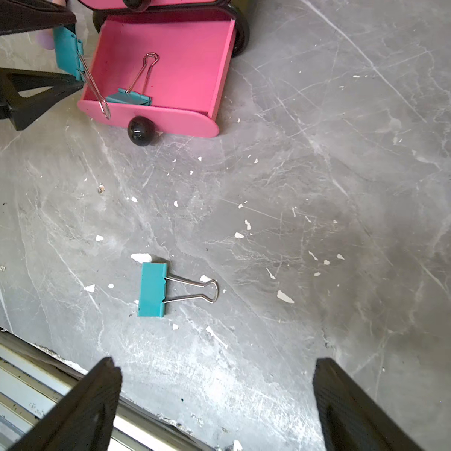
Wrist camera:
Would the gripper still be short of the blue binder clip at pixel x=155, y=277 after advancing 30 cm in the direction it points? no
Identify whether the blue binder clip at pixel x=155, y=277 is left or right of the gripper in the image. left
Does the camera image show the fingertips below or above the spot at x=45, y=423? above
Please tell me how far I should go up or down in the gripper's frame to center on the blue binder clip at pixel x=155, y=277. down by 7.4 cm
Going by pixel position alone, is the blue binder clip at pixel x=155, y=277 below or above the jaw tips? above
